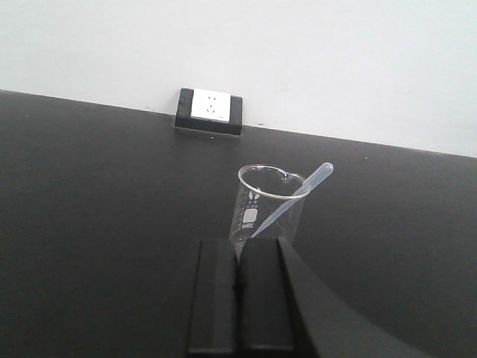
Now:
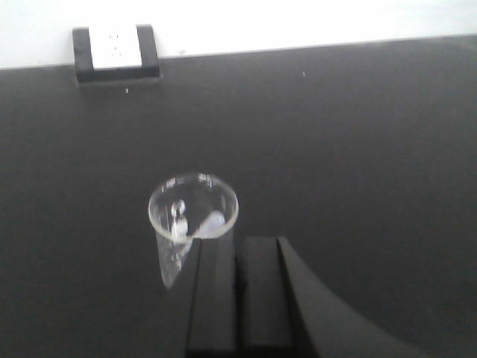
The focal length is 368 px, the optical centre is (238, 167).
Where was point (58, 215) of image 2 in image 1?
[146, 196]
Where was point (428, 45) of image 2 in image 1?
out of view
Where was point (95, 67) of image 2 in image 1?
[191, 115]
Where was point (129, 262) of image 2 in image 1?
[200, 237]
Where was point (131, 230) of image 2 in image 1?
[204, 218]
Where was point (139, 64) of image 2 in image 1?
[227, 121]
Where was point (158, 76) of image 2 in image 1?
[238, 134]
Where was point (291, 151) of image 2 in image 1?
[350, 203]
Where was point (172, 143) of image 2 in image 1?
hidden
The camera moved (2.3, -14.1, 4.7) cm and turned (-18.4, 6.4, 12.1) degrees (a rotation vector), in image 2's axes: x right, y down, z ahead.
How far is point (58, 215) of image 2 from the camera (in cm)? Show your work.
Match in image 1: (146, 196)
Lens distortion: small
With the camera's turn undone = (146, 196) rotated by (18.4, -6.4, -12.1) degrees = (94, 100)
Disparity in y = 100 - 215 = -115 px
Pixels from centre = 100 - 167 = -67 px
Depth = (focal length · move down - pixels from centre · move ahead) / disparity = (368 · (-14.1) - (-67) · 4.7) / (-115) = (-5188.8 - (-314.9)) / (-115) = -4873.9 / (-115) = 42.4 cm
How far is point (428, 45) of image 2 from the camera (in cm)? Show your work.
Match in image 1: out of view, so can't triangulate
Estimated depth ≈ 87.9 cm
